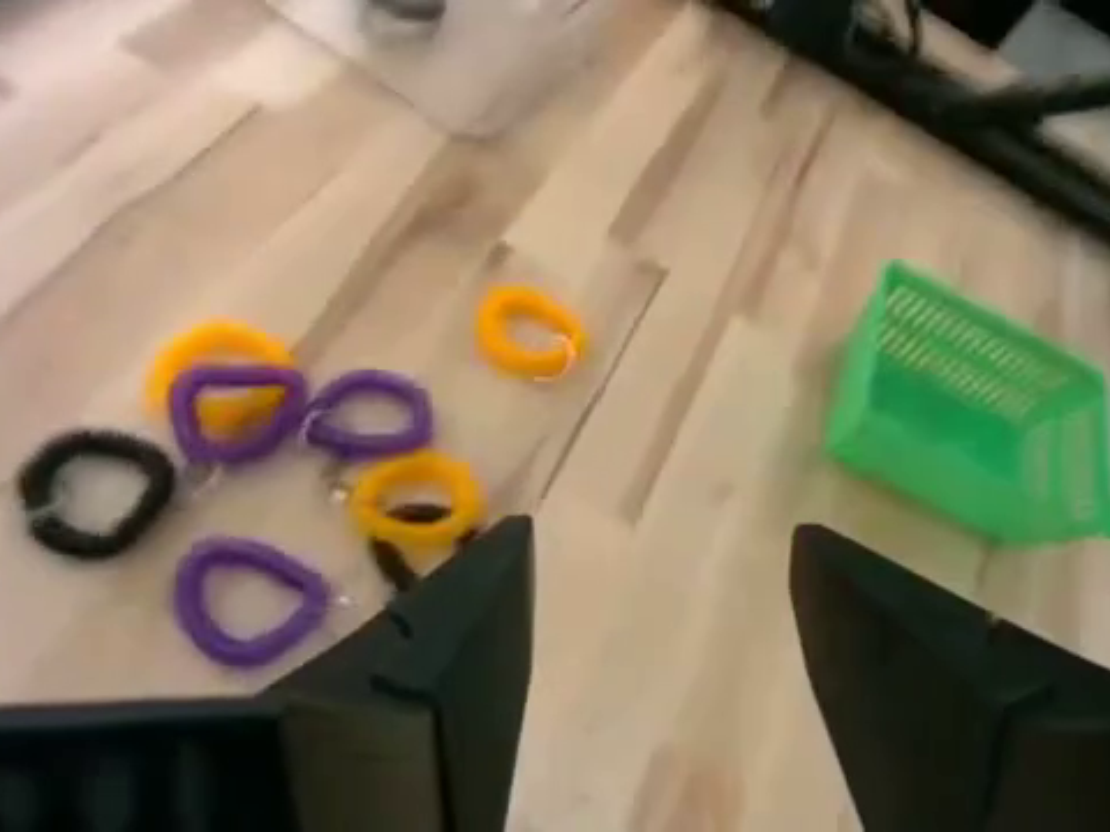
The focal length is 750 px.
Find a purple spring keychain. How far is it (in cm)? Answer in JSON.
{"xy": [220, 553], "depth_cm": 27.9}
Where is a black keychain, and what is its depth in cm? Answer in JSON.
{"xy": [72, 447], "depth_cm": 27.9}
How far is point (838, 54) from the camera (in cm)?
57.8
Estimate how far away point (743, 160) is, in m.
0.50
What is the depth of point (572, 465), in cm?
35.2
